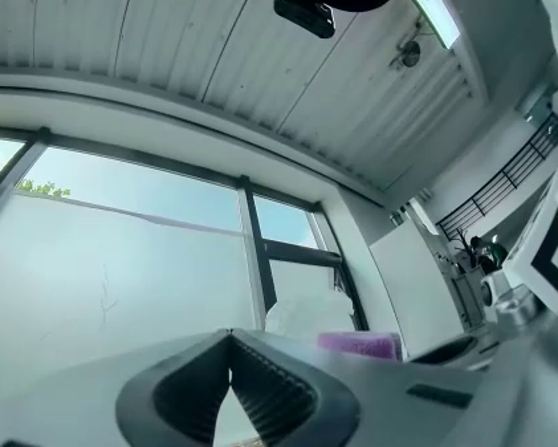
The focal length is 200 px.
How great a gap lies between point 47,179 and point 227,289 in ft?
4.432

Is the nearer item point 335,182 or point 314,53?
point 314,53

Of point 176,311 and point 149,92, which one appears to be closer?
point 176,311

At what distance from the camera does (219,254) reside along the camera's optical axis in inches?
45.93

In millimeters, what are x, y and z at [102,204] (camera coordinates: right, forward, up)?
(-1007, 864, 120)

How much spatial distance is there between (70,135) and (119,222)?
89.2 centimetres

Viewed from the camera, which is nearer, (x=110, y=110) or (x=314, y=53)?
(x=110, y=110)

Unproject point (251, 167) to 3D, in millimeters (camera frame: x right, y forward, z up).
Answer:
(-219, 1621, 465)

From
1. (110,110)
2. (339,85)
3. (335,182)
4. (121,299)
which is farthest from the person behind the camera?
(335,182)

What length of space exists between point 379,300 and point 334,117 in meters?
1.553

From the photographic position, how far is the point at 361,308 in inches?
58.70

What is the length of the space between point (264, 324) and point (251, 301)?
0.519ft

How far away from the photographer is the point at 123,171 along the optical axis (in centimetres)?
108.2

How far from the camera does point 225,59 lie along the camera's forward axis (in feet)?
3.780

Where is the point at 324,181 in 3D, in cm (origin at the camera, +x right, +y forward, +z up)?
(43.9, 194.9, 40.4)

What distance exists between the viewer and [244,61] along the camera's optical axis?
1.205 meters

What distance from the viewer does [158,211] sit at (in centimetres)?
107.8

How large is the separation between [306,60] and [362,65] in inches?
19.27

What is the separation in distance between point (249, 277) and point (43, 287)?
111.5 centimetres

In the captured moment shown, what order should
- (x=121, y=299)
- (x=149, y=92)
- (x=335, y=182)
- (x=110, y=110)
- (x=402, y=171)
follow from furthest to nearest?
(x=402, y=171), (x=335, y=182), (x=149, y=92), (x=110, y=110), (x=121, y=299)

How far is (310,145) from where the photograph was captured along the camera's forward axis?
1.929m

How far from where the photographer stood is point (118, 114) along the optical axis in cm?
94.8

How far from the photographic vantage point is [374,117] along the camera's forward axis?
1.824 m
